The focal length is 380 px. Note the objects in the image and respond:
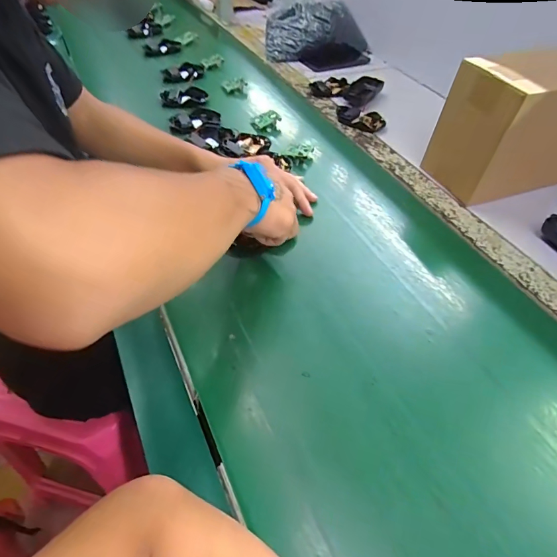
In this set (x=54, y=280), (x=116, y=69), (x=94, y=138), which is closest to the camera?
(x=54, y=280)

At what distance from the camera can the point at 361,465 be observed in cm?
33.9

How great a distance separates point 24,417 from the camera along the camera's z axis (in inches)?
25.40

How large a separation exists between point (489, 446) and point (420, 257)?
241 millimetres

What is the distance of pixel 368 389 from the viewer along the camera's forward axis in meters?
0.372

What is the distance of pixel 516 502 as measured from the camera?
313 mm

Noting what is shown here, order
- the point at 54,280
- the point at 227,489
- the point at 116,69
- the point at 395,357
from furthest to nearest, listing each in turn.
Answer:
the point at 116,69 > the point at 395,357 > the point at 227,489 > the point at 54,280

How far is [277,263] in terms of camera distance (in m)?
0.496

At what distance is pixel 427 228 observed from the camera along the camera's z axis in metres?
0.534

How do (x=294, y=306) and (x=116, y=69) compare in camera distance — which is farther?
(x=116, y=69)

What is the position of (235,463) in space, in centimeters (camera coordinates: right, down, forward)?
(-3.9, 17.0, 34.6)

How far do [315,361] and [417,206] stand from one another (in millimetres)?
313

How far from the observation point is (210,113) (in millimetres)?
730

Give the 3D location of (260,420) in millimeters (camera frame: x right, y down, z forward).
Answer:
(-17, 136, 362)

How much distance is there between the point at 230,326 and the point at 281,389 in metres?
0.090

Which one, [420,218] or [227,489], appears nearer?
[227,489]

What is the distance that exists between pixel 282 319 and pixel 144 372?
154mm

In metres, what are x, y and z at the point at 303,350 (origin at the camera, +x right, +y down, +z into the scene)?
(0.026, 0.076, 0.398)

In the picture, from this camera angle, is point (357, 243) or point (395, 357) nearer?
point (395, 357)

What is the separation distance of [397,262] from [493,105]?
0.754ft

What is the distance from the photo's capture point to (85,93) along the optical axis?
1.821 ft

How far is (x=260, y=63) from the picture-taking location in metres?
0.914

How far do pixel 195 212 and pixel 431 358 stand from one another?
29.6 centimetres
